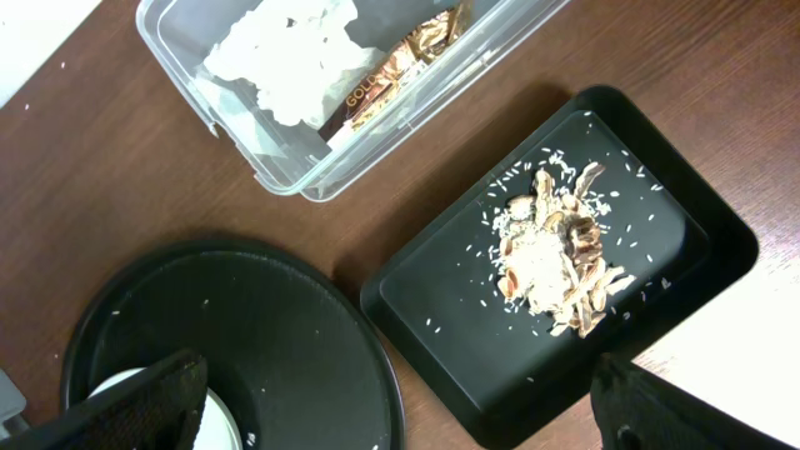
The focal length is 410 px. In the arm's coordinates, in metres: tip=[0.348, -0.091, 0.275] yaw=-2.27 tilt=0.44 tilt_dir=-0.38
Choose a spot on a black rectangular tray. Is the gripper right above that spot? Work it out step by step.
Black rectangular tray: at (506, 374)
Where the gripper would land: (442, 257)
Gap right in the picture ≈ 0.059 m
Gap up in the picture ≈ -0.106 m
Picture right, in the arm's axes = (cos(yaw), sin(yaw)) = (cos(-2.27), sin(-2.27)) = (-0.644, -0.765)
Picture up, in the arm's axes = (-sin(yaw), cos(yaw)) = (0.765, -0.644)
Move = gap right × picture right + gap up × picture up = 0.059 × (-0.644, -0.765) + (-0.106) × (0.765, -0.644) = (-0.119, 0.023) m
Goal = tip + move = (0.348, -0.091) + (-0.119, 0.023) = (0.229, -0.068) m
Length of the move = √((-0.119)² + 0.023²) = 0.121 m
Lined up (within 0.02 m)? 0.121 ≥ 0.02, so no
